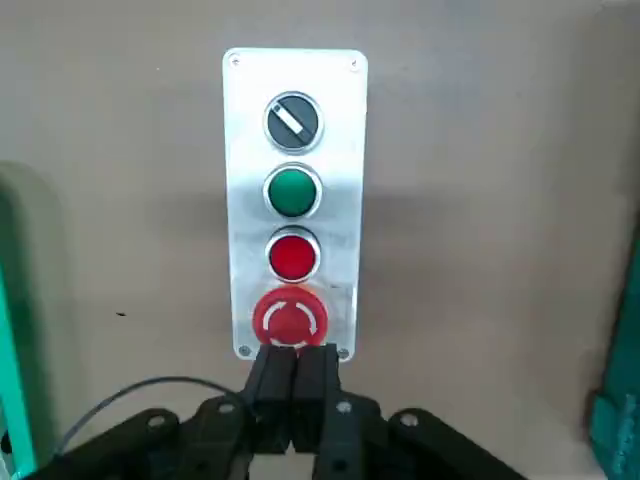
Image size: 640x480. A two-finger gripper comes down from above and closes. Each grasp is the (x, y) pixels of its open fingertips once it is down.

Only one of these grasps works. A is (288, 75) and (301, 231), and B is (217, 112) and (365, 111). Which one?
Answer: B

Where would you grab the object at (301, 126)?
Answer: [[243, 126], [340, 125]]

